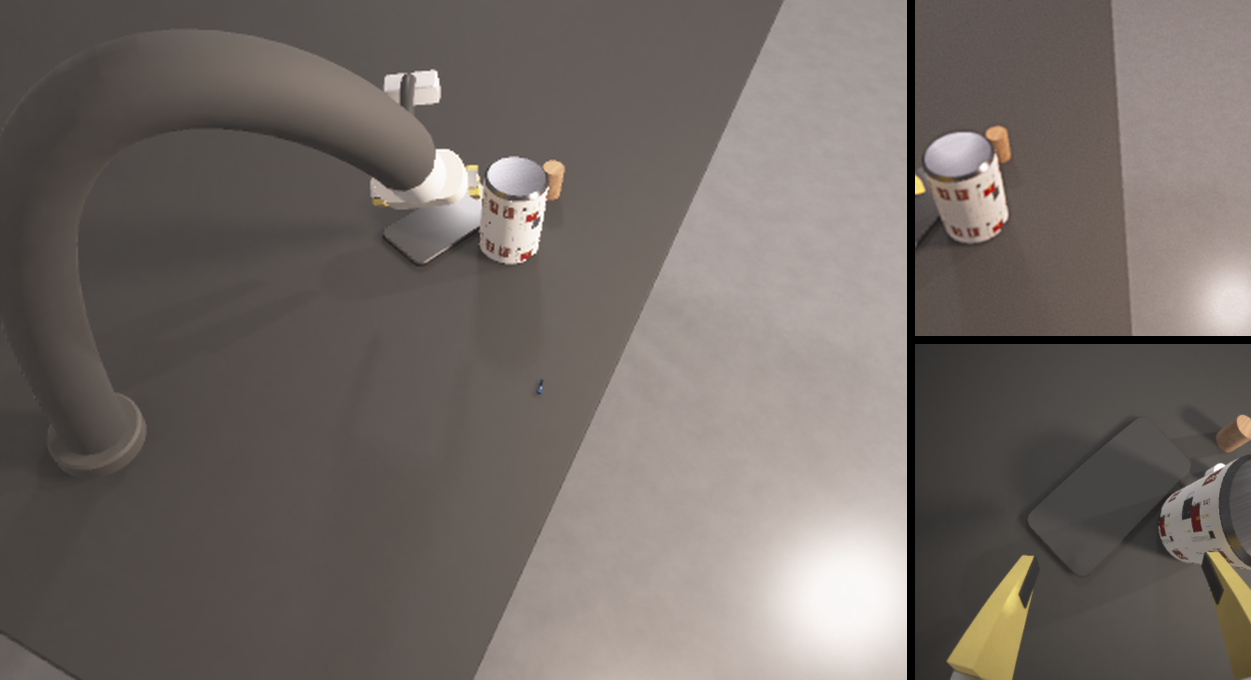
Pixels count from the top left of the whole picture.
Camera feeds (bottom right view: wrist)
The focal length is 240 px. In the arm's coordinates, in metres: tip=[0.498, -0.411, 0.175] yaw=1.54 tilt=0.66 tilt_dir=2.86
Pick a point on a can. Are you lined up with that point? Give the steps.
Can: at (1234, 516)
Where the gripper would land if it went straight down: (1101, 556)
Error right in the image ≈ 0.061 m
Error up in the image ≈ 0.022 m
Image right, in the arm's axes = (cos(yaw), sin(yaw)) = (cos(1.54), sin(1.54)) = (0.031, 1.000)
Image up, in the arm's axes = (-sin(yaw), cos(yaw)) = (-1.000, 0.031)
Move = error right · image right + error up · image up = 0.061 · (0.031, 1.000) + 0.022 · (-1.000, 0.031) = (-0.020, 0.062) m
Target = tip + move = (0.498, -0.411) + (-0.020, 0.062) = (0.478, -0.349) m
Distance to move = √((-0.020)² + 0.062²) = 0.065 m
Lined up (within 0.02 m)? 0.065 ≥ 0.02, so no
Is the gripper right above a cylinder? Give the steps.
Cylinder: at (1236, 434)
Where the gripper would land if it went straight down: (1101, 556)
Error right in the image ≈ 0.136 m
Error up in the image ≈ 0.117 m
Image right, in the arm's axes = (cos(yaw), sin(yaw)) = (cos(1.54), sin(1.54)) = (0.031, 1.000)
Image up, in the arm's axes = (-sin(yaw), cos(yaw)) = (-1.000, 0.031)
Move = error right · image right + error up · image up = 0.136 · (0.031, 1.000) + 0.117 · (-1.000, 0.031) = (-0.113, 0.140) m
Target = tip + move = (0.498, -0.411) + (-0.113, 0.140) = (0.385, -0.271) m
Distance to move = √((-0.113)² + 0.140²) = 0.180 m
Lined up (within 0.02 m)? 0.180 ≥ 0.02, so no
